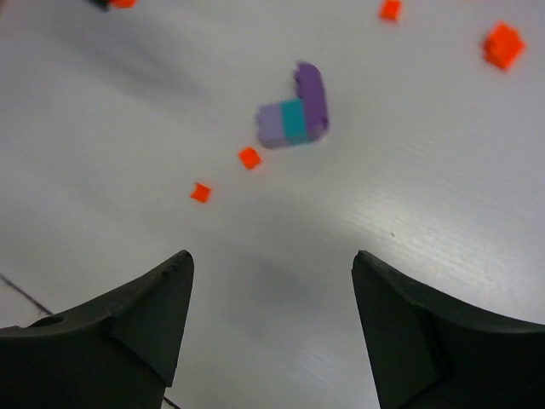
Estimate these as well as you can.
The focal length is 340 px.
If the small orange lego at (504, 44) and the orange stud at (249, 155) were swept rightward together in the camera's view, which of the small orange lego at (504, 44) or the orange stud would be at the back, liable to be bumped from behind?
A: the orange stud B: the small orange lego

A

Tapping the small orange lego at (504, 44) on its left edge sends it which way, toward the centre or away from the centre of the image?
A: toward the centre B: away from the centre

B

